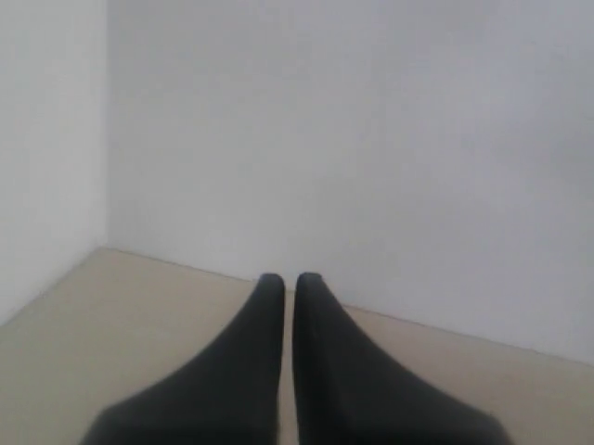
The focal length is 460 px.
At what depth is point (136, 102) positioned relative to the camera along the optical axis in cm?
55.7

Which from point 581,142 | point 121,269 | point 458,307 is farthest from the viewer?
point 121,269

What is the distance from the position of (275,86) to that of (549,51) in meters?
0.269

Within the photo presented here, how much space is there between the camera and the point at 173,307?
1.903 ft

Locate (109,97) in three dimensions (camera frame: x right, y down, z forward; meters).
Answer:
(-0.226, -0.127, 0.562)

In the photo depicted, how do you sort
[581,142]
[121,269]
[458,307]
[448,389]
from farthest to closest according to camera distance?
[121,269] > [458,307] > [448,389] > [581,142]

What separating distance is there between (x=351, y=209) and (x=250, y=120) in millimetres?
160

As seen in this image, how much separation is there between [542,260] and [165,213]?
0.467m

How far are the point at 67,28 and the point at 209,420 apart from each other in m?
0.524

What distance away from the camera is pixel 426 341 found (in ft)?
1.889

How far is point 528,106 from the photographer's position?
450 millimetres

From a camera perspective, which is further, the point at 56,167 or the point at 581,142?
the point at 56,167

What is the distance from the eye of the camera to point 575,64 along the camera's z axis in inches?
16.69

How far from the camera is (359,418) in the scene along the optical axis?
0.054 meters

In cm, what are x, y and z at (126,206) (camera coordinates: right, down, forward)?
(-23.3, 0.6, 63.3)

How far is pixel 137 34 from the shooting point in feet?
1.696

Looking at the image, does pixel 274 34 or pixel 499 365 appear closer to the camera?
pixel 274 34

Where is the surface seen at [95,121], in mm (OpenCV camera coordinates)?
(-246, -99, 566)

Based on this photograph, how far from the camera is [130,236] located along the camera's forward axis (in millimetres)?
654

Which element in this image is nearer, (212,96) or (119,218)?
(212,96)

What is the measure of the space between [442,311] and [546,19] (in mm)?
346

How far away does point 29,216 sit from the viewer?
1.691 ft

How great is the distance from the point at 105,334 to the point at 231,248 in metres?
0.182
